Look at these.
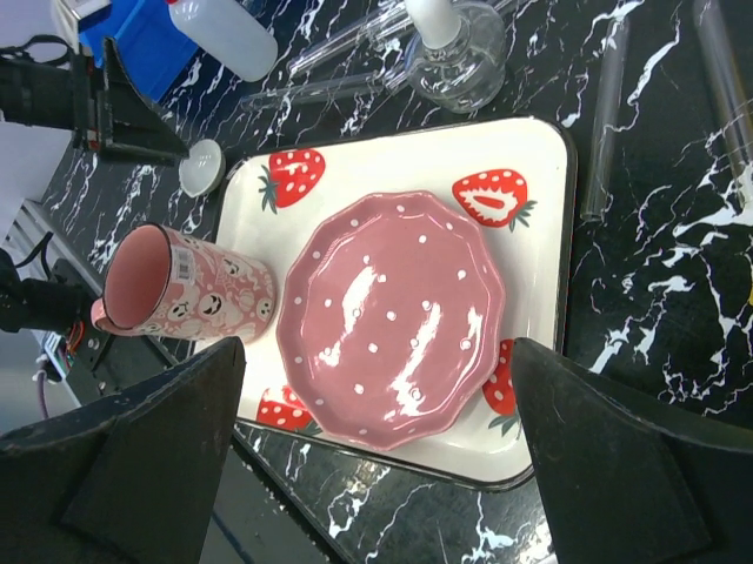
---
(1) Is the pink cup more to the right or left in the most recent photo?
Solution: left
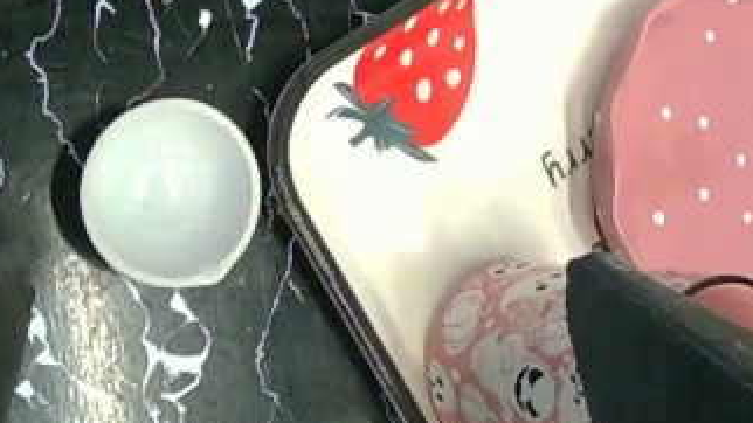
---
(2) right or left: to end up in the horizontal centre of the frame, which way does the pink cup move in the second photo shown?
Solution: left
